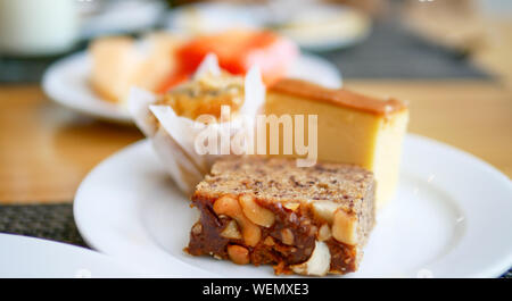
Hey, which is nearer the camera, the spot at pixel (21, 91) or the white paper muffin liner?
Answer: The white paper muffin liner, it seems.
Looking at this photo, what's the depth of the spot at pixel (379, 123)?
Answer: I'd say 33 cm.
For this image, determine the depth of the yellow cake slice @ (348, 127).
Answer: 33 cm, roughly.
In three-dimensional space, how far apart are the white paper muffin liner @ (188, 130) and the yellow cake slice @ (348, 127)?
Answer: Roughly 6 cm in a straight line.
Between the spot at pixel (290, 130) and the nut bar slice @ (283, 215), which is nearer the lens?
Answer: The nut bar slice @ (283, 215).
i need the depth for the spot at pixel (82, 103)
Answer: Estimated at 42 cm.
